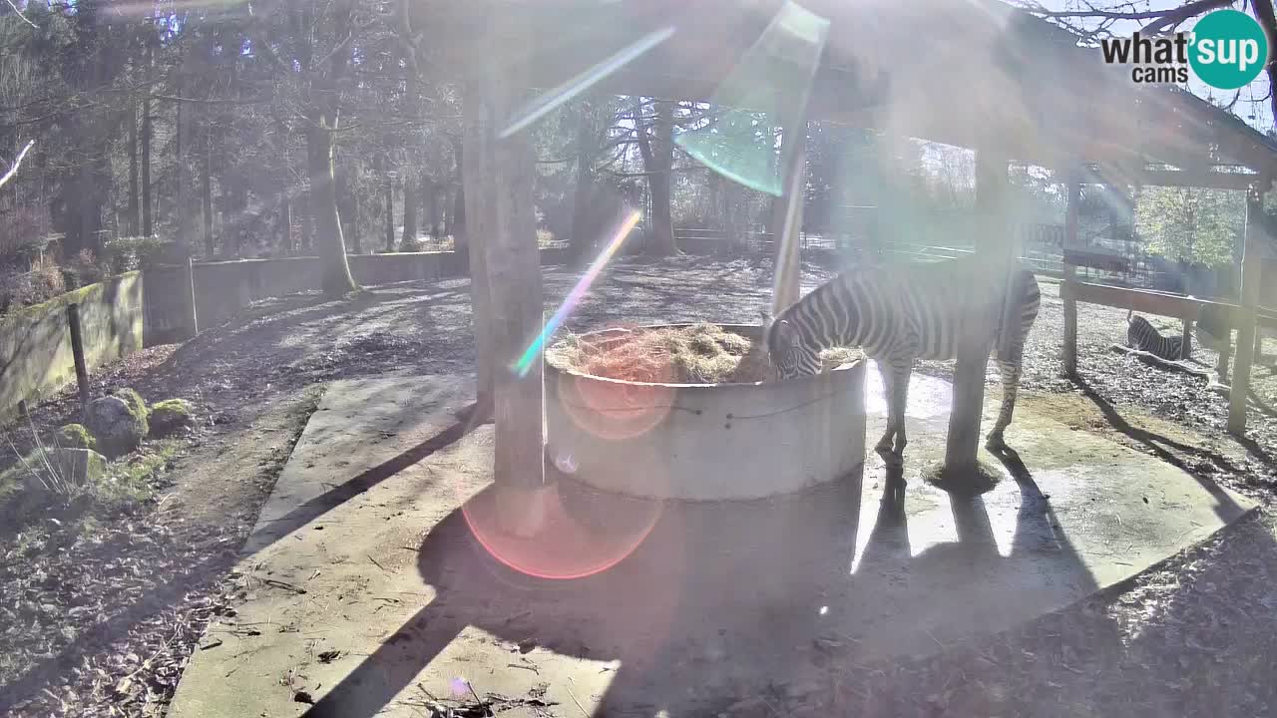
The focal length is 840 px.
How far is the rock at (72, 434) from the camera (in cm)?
727.3
